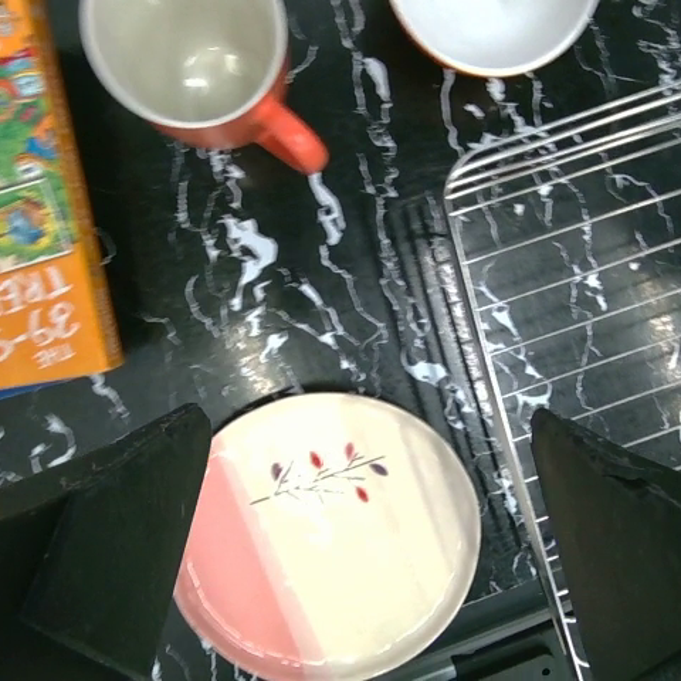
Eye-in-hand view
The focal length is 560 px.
- Suppose the picture is rotated 270 degrees counterclockwise. Is the orange-red mug at (x=196, y=67) then in the top or bottom half?
- Top
- A pointer held at the orange-red mug at (x=196, y=67) should indicate the orange-and-green paperback book at (x=16, y=297). Which way in the image does it aim horizontally, left or right?
- Left
- To get the orange-and-green paperback book at (x=16, y=297) farther from the gripper, should someone slide it right or left in the camera image?
- Left
